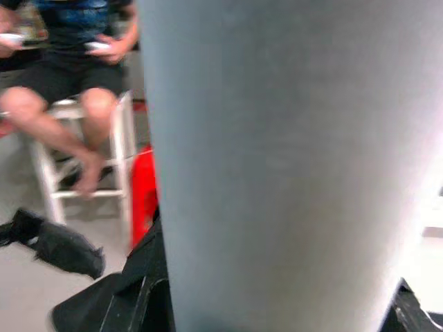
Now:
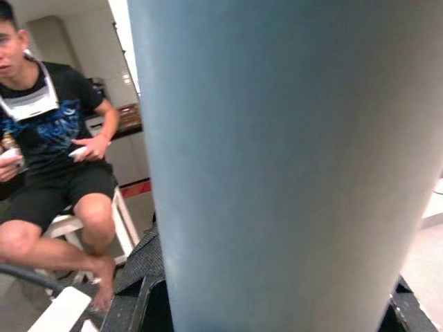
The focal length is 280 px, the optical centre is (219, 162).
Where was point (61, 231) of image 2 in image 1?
[65, 114]
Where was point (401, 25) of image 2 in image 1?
out of view
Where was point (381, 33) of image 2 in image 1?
out of view
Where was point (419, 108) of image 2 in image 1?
out of view
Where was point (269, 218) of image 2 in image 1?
out of view
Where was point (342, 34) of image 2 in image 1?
out of view
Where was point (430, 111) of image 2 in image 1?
out of view
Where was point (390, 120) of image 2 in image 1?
out of view
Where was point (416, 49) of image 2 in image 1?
out of view
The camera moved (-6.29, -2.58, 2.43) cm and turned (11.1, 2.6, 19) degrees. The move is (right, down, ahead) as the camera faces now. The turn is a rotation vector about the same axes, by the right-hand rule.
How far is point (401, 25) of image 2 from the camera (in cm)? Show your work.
In image 1: out of view, so can't triangulate
Depth ≈ 3.7 cm
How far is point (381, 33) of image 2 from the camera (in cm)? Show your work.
In image 1: out of view, so can't triangulate
Depth ≈ 3.7 cm
